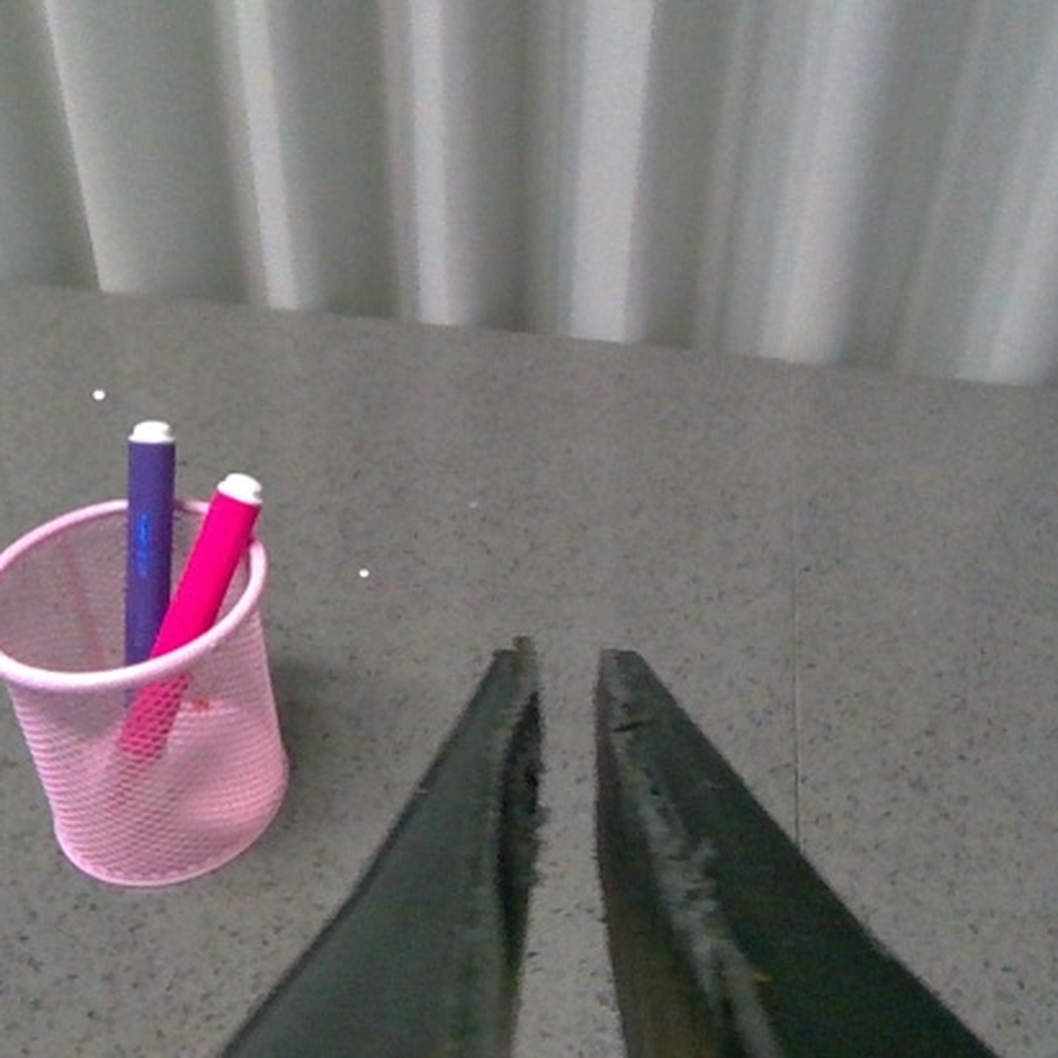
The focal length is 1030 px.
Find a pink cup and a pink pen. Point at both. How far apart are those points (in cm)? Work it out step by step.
Pink cup: pixel (158, 819), depth: about 31.4 cm
Pink pen: pixel (232, 516), depth: about 31.5 cm
Offset across the image: about 9.6 cm
Depth offset = 31.5 - 31.4 = 0.1 cm
Straight-line distance = sqrt(offset across the image^2 + depth offset^2) = sqrt(9.6^2 + 0.1^2) = 9.6 cm
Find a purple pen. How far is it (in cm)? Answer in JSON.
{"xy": [153, 451], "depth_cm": 32.9}
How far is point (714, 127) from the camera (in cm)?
62.6
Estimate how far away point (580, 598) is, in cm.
45.1
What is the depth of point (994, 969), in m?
0.30
